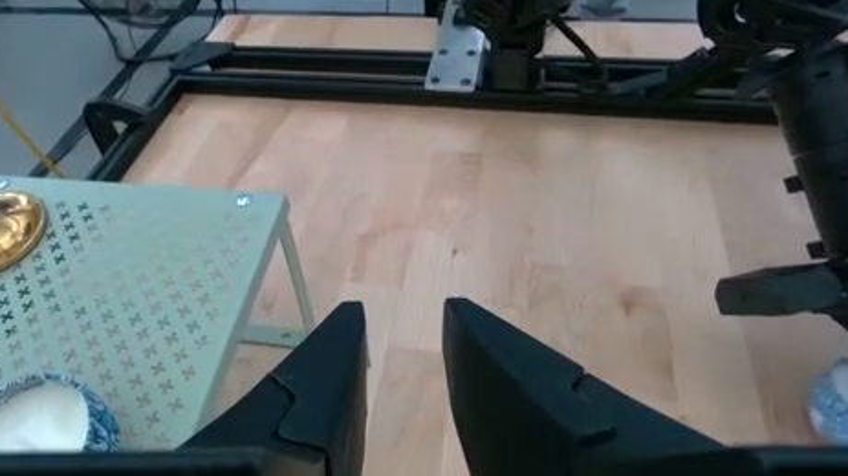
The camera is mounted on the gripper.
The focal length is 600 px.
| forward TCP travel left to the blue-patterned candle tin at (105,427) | 9.0 cm |
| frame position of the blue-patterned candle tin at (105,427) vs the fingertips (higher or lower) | lower |
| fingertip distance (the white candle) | 17.7 cm |
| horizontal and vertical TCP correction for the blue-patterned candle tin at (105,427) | 10.3 cm to the left / 10.0 cm down |
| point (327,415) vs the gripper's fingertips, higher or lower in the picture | lower |
